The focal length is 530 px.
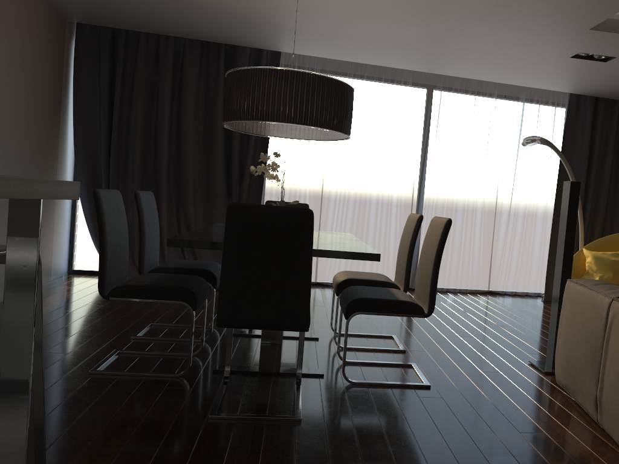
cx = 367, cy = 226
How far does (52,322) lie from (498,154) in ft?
16.5

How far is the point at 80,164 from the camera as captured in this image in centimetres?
545

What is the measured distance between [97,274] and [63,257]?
0.39 metres

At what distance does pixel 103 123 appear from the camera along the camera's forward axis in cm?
540

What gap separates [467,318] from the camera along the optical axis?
5.08 m

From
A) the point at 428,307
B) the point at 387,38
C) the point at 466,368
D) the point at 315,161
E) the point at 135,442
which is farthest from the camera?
the point at 315,161

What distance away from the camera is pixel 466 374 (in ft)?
10.9

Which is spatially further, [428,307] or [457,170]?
[457,170]

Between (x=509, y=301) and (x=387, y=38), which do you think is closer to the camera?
(x=387, y=38)

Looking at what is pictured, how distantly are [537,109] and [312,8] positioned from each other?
3.55 meters

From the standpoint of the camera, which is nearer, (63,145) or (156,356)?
(156,356)

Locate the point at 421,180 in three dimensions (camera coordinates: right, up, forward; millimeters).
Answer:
(644, 555, 6448)

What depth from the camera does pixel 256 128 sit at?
338cm

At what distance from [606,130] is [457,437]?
5347 millimetres

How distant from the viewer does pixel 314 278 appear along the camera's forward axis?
619cm

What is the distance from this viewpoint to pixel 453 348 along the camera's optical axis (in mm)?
3900

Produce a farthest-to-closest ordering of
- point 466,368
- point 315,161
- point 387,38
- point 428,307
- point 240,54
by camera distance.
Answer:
point 315,161 → point 240,54 → point 387,38 → point 466,368 → point 428,307

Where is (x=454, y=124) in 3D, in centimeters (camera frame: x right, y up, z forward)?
(104, 124, 641)

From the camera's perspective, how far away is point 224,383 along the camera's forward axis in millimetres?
2759

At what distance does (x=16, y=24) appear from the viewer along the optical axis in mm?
4067

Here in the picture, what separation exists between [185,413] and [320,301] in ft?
9.53

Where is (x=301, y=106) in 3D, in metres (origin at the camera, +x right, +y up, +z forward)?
(-0.37, 0.68, 2.98)

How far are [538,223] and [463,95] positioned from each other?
1.90 meters
